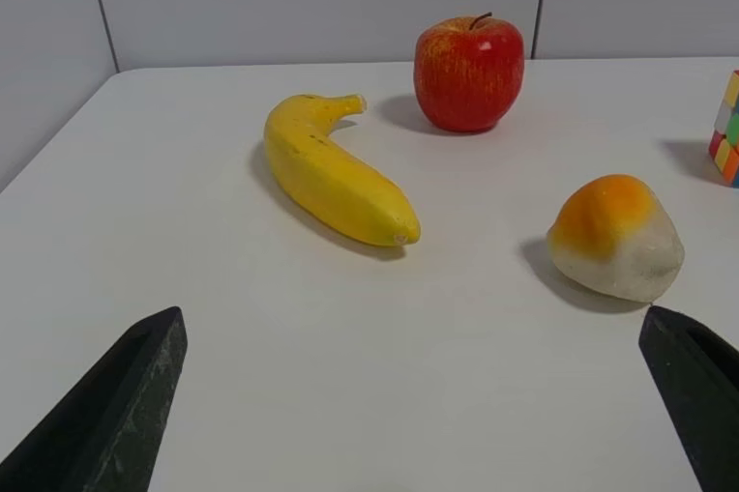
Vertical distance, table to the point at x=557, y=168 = 0.0 centimeters
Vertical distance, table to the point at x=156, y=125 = 0.0 centimeters
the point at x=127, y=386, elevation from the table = 12.5 centimeters
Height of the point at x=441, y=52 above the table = 5.9 centimeters
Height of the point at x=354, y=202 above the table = 2.7 centimeters
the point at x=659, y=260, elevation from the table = 3.0 centimeters
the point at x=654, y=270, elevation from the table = 2.5 centimeters
